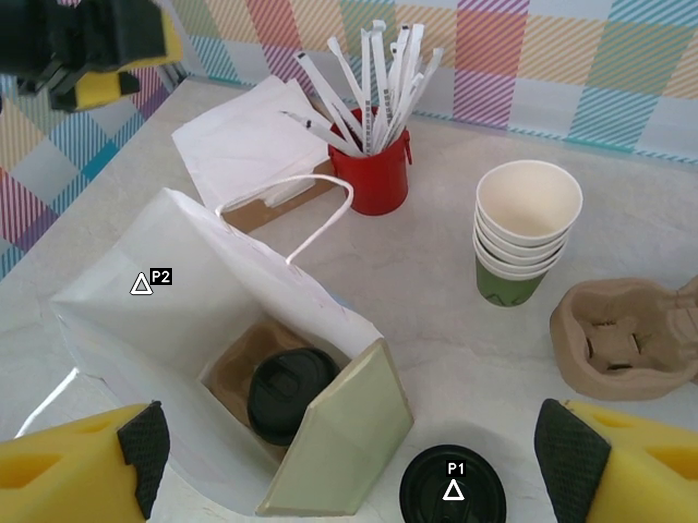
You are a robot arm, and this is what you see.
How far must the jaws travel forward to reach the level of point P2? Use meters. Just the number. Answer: 0.230
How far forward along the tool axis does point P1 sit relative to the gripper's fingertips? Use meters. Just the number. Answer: 0.187
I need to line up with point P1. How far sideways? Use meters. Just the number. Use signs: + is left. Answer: -0.096
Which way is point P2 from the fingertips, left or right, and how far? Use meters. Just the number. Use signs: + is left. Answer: 0.164
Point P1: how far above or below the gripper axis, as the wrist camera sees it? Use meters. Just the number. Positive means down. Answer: 0.281
